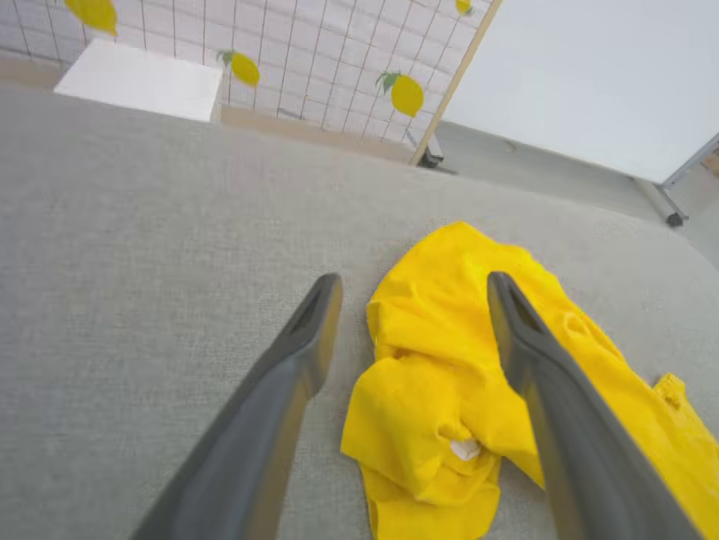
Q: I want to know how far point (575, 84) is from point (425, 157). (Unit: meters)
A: ~0.532 m
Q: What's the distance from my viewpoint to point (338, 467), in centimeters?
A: ~18.2 cm
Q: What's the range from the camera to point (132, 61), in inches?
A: ~26.6 in
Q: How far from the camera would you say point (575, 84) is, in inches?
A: ~39.7 in
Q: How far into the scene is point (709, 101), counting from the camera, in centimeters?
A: ~108.4 cm
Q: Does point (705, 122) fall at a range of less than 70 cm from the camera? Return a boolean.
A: False
